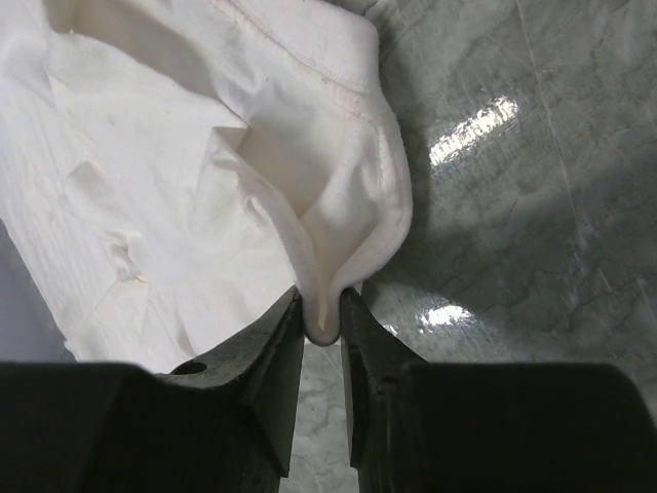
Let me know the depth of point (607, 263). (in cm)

10.4cm

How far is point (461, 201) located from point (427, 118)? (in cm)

2.7cm

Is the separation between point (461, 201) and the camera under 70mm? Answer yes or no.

No

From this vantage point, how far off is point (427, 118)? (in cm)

12.3cm

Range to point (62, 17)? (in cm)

20.0cm

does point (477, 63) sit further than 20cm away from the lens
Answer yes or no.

No

